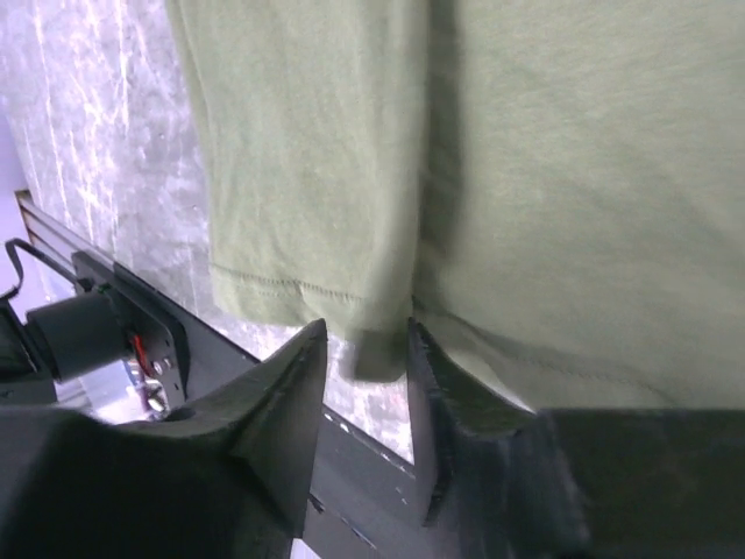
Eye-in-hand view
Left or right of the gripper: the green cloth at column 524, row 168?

From what I can see, right.

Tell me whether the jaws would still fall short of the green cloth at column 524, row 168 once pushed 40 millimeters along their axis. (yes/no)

no

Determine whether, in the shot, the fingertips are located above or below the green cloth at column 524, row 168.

The fingertips appear below the green cloth at column 524, row 168 in the shot.

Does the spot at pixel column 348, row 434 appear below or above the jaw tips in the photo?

The spot at pixel column 348, row 434 appears below the jaw tips in the photo.

